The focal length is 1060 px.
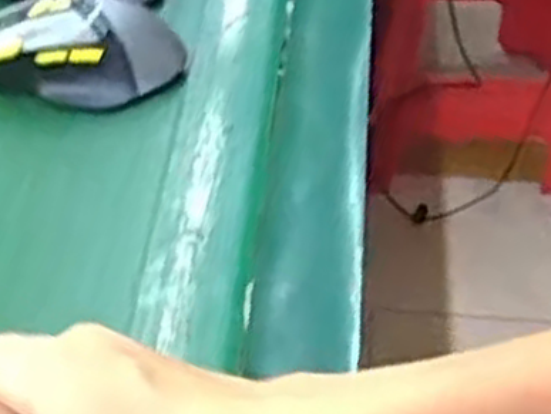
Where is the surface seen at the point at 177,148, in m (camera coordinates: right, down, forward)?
(-0.053, -0.031, 0.575)

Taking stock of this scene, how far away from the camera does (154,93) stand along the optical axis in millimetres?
597

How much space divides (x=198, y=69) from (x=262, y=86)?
0.039m

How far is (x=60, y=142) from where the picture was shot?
583 mm

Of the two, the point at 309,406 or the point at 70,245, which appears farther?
the point at 70,245

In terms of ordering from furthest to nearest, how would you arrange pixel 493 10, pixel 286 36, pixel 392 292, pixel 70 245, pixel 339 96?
pixel 493 10
pixel 392 292
pixel 286 36
pixel 339 96
pixel 70 245

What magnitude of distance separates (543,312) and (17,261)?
102.8cm

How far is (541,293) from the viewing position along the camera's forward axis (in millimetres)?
1460

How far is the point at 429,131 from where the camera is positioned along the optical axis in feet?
5.004

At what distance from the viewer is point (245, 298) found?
48.9 centimetres

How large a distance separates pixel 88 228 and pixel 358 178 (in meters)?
0.142

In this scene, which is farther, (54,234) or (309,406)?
(54,234)

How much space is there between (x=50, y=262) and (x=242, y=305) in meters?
0.112

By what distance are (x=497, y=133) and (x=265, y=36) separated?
94.1 cm

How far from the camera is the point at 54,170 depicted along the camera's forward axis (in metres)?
0.572

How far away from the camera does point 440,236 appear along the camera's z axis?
149.4 centimetres

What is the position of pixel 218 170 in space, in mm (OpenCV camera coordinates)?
(-30, -19, 559)

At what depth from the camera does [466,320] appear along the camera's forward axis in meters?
1.421

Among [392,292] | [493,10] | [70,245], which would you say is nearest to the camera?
[70,245]

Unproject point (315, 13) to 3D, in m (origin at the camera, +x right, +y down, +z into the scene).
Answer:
(0.026, -0.123, 0.681)

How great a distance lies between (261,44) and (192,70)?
49 millimetres

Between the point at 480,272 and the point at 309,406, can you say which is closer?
the point at 309,406

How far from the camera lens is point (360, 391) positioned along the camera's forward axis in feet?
1.261
